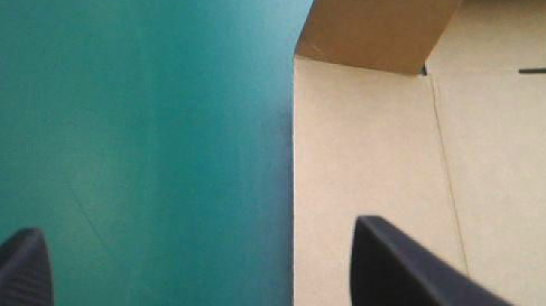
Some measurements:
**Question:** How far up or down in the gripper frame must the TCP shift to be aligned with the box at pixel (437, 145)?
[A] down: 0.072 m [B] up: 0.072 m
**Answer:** [A]

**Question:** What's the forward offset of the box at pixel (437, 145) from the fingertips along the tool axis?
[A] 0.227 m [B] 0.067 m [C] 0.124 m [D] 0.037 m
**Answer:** [A]

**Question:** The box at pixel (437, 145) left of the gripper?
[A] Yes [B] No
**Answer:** [B]

